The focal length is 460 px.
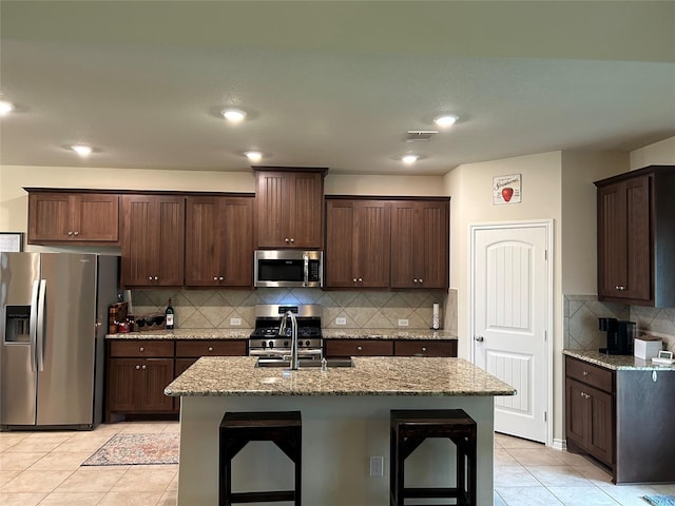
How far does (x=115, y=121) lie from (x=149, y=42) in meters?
1.40

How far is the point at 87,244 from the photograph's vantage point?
4832 mm

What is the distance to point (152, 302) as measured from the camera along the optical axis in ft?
16.8

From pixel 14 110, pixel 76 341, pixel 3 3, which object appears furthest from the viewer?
pixel 76 341

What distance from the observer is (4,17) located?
2.16 metres

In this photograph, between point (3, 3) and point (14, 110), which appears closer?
point (3, 3)

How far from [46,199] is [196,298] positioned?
1845 mm

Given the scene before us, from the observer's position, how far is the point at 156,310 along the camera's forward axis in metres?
5.13

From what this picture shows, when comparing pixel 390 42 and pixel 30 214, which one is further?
pixel 30 214

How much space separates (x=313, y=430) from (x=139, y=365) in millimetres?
2560

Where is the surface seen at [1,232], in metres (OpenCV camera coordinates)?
(-3.63, -0.22, 4.92)

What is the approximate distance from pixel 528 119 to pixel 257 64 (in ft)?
6.47

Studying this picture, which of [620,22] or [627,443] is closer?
[620,22]

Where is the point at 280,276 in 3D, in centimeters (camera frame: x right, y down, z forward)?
(-61, 25, 486)

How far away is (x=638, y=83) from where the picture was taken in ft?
8.60

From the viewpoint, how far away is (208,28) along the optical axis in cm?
223

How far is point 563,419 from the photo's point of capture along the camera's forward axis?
13.0ft

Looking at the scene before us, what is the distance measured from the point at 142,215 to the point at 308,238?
1776 mm

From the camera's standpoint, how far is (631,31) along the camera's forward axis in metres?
2.37

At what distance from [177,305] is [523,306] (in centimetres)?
365

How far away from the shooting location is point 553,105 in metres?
2.98

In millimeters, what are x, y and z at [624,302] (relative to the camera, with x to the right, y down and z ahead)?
(2301, 393, 3645)

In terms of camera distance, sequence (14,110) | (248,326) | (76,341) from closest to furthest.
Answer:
(14,110) → (76,341) → (248,326)
